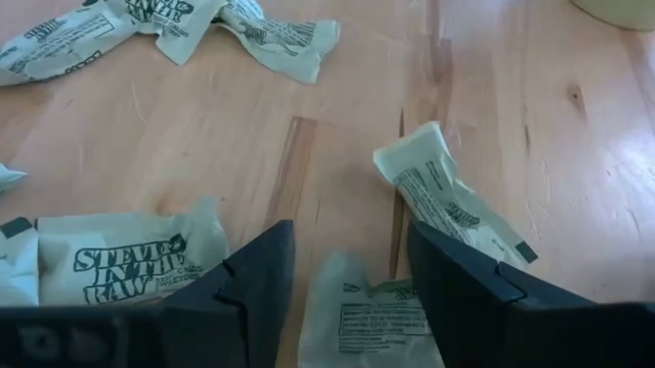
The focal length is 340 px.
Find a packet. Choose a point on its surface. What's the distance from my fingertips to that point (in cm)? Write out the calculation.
Where the fingertips would meet: at (357, 238), depth ~ 10.9 cm
Packet: at (121, 257), depth ~ 9.8 cm
Ahead = object depth - fingertip depth = 9.8 - 10.9 = -1.1 cm
Right of the fingertips ~ -7.1 cm
Down from the fingertips ~ 0.4 cm
Straight-line distance = sqrt(ahead**2 + right**2 + down**2) = sqrt((-1.1)**2 + (-7.1)**2 + 0.4**2) = 7.2 cm
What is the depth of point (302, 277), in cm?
10.6
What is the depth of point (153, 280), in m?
0.096
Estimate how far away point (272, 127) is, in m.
0.128
